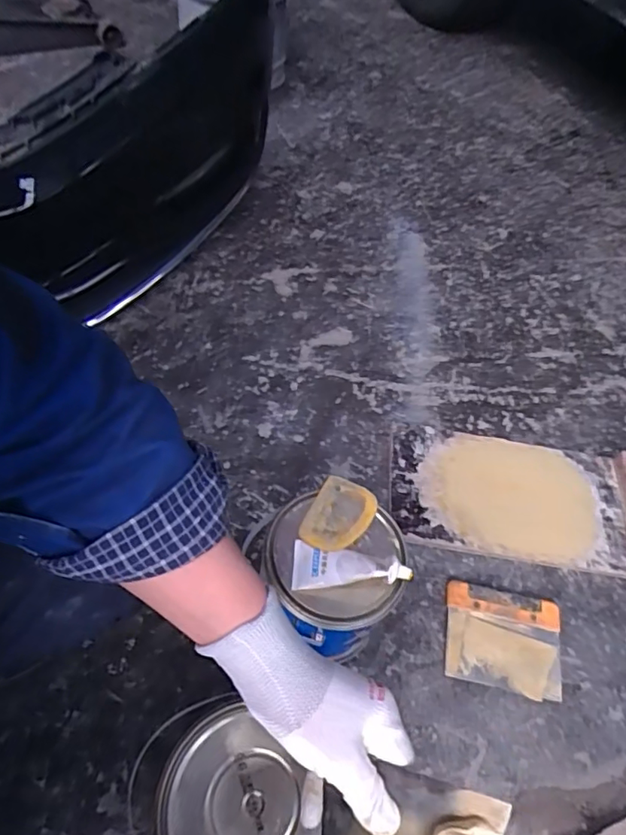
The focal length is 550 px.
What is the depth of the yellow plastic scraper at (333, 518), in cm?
60.6
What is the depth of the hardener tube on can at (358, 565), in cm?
56.7
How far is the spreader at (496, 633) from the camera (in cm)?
71.0
